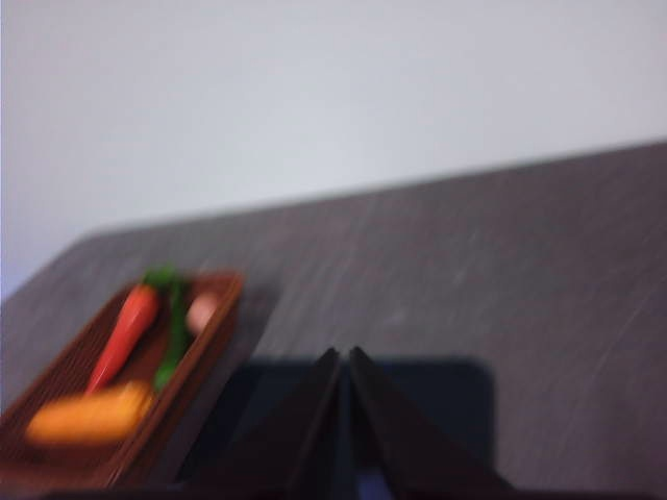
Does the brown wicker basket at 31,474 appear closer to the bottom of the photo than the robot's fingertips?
Yes

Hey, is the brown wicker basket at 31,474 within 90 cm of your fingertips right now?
Yes

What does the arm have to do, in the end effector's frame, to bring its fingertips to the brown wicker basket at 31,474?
26.4 cm to the left, then 25.1 cm down, then 19.8 cm forward

